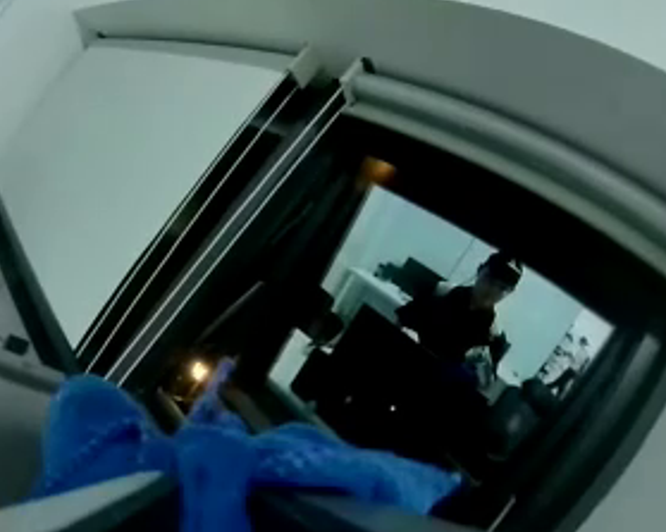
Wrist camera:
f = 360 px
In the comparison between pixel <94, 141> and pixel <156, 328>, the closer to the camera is pixel <156, 328>.
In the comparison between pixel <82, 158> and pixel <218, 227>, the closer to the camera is pixel <218, 227>.
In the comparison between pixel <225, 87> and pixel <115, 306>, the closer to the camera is pixel <115, 306>.
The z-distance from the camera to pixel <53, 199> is 0.87 m.
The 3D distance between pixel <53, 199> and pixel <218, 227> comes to 0.62 m.
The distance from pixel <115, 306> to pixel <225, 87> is 0.58 m.
